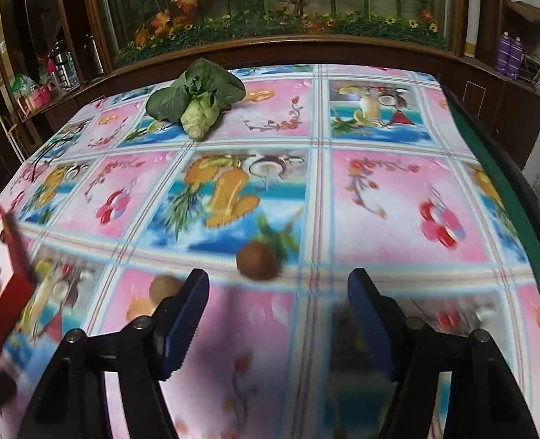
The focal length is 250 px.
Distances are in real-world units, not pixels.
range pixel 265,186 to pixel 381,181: 3.9 inches
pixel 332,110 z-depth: 11.1 inches
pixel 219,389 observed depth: 4.2 inches
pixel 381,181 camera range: 7.7 inches
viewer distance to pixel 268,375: 4.4 inches
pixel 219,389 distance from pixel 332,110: 11.8 inches
